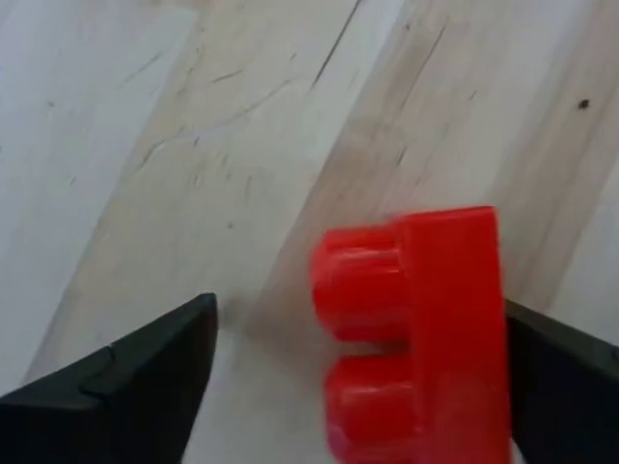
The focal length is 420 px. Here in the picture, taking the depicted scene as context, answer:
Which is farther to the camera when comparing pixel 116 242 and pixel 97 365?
pixel 116 242

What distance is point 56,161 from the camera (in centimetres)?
10.8

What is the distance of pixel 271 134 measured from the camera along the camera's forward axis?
11.2 centimetres

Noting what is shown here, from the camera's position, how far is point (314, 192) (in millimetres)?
114

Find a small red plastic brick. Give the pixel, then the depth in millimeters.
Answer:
(421,337), 82 millimeters

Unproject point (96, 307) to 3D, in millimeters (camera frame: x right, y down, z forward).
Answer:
(-57, 20, 110)

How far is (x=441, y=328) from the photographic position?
0.082 m

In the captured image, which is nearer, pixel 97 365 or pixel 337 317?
pixel 97 365

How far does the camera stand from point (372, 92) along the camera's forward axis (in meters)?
0.114

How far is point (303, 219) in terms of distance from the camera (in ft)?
0.373

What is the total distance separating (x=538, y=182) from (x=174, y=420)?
0.111 metres

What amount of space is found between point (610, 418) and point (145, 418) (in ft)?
0.242

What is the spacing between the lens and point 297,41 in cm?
11.2

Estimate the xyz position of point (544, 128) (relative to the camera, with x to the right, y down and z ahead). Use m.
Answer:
(0.067, -0.030, 0.118)

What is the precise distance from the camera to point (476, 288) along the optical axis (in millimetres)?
81

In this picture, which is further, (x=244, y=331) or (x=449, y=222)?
(x=244, y=331)

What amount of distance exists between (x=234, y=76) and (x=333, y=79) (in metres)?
0.026

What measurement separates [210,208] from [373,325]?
5.2 centimetres
